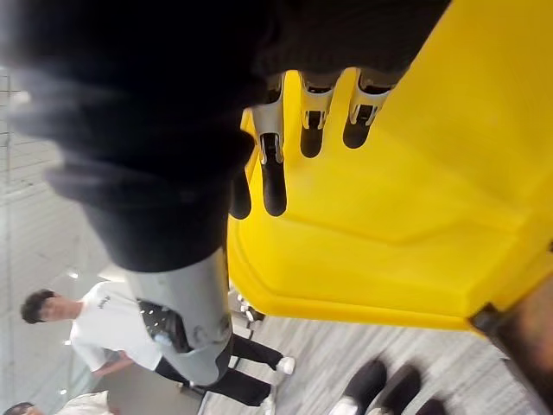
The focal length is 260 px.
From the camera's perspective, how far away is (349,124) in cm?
13.5

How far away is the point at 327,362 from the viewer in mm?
1290

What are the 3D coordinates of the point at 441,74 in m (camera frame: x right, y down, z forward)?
(0.132, -0.106, 0.199)

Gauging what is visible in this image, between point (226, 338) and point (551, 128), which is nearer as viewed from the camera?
point (226, 338)

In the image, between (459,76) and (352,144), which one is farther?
(459,76)

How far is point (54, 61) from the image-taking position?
0.122 ft

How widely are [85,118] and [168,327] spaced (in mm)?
52

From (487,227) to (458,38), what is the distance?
0.181 m

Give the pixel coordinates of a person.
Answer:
(104,328)

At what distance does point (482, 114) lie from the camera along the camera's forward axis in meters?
0.221

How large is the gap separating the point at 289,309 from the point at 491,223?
8.71 inches

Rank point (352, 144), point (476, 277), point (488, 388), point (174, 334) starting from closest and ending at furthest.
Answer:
point (174, 334)
point (352, 144)
point (476, 277)
point (488, 388)

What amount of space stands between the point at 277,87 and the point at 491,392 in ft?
2.632

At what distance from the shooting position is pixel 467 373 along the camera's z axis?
631 mm

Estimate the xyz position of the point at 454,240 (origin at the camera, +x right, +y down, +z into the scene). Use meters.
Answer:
(0.189, 0.026, 0.267)

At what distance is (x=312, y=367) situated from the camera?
1.422 m

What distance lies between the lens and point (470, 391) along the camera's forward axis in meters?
0.608

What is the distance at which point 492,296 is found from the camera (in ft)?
0.875
